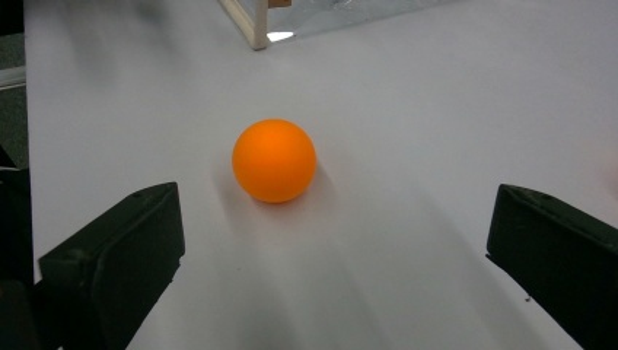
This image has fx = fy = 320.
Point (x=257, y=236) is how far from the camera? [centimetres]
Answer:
about 15.1 cm
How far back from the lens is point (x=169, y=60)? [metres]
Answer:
about 0.215 m
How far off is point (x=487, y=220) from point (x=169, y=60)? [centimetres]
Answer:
about 21.9 cm
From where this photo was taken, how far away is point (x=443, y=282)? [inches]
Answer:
about 5.7 in
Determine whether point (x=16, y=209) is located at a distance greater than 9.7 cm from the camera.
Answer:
yes
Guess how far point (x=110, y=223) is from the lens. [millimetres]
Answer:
about 65 mm
